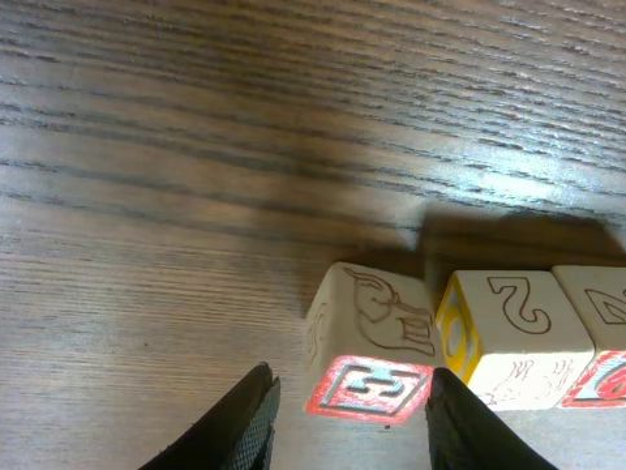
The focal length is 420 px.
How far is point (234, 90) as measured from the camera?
0.087 metres

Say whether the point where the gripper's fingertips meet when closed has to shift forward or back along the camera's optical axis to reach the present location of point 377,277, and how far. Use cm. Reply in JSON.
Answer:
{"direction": "forward", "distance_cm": 2.3}

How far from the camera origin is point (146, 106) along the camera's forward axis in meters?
0.090

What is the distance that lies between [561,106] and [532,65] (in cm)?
1.3

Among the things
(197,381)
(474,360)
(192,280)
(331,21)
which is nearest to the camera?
(331,21)

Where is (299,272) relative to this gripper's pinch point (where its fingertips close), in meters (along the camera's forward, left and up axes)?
(0.027, 0.012, 0.024)

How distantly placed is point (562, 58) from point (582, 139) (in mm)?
22

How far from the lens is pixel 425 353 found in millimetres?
99

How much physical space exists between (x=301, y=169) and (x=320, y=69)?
2.3 centimetres

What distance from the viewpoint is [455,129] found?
92mm

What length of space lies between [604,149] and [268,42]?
0.265 ft

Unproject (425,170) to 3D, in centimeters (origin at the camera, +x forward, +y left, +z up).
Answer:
(9.9, -2.7, 1.5)

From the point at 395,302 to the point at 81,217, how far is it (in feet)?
0.268

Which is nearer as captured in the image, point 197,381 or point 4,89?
point 4,89

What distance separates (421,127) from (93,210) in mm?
81

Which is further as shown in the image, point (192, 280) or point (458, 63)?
point (192, 280)

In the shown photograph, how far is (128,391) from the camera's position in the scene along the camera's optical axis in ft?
0.531

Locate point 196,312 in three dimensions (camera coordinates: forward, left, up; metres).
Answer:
(0.133, 0.035, -0.024)

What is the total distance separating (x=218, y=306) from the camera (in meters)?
0.131

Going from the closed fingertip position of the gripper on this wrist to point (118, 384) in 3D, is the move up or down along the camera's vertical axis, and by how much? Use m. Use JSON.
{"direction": "down", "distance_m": 0.019}

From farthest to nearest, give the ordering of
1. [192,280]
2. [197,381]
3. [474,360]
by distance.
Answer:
1. [197,381]
2. [192,280]
3. [474,360]

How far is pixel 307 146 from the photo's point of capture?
0.313ft

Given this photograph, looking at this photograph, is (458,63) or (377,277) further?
(377,277)

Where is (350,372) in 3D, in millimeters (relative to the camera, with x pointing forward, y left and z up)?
(98, -9, -32)

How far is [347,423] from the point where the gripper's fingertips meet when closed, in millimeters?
101

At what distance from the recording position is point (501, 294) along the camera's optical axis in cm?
11.2

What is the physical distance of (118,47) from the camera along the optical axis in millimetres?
82
